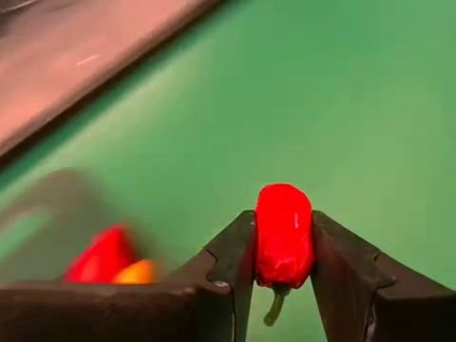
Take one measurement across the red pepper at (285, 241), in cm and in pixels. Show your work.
True size ~ 3.6 cm
Opposite edges: (285, 183), (285, 296)
Size in pixels = 296 - 183 = 113 px
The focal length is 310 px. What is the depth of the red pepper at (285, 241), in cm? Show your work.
Distance from the camera = focal length * true size / size in pixels = 310 * 3.6 / 113 = 9.9 cm
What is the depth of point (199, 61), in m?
0.360
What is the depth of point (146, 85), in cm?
35.0
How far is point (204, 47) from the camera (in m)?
0.373
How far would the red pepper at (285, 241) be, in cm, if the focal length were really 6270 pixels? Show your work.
Distance from the camera = focal length * true size / size in pixels = 6270 * 3.6 / 113 = 199.8 cm
